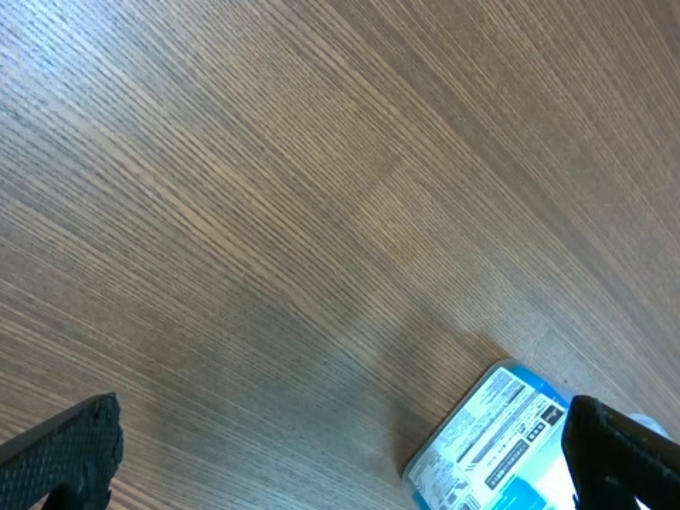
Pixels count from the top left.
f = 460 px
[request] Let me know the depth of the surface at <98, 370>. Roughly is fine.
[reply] 0.22 metres
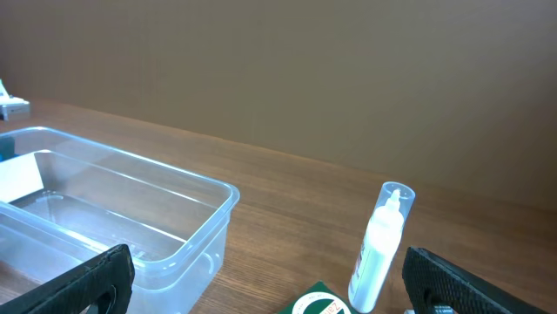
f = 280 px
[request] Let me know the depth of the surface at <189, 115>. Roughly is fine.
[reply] 0.67 metres
